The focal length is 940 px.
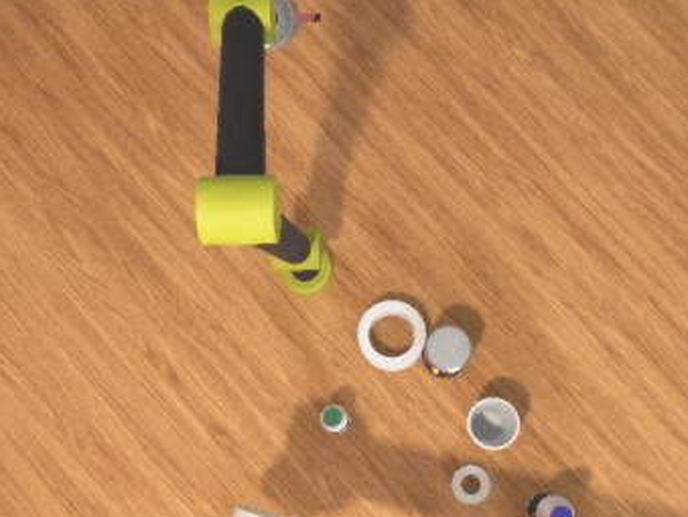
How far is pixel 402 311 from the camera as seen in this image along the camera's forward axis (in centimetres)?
150.2

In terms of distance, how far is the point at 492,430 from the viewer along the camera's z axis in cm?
149.7

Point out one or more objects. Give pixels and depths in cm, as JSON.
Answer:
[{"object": "bottle", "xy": [551, 511], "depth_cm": 132.3}, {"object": "cup", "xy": [494, 424], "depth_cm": 149.9}, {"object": "can", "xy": [447, 351], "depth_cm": 142.3}]

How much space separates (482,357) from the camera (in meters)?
1.527

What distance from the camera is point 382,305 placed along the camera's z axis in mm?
1506

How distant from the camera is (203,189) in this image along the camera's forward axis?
0.858m

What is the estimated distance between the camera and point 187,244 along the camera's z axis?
159.4cm

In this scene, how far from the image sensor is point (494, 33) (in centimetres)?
164.6

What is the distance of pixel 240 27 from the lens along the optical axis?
3.484ft
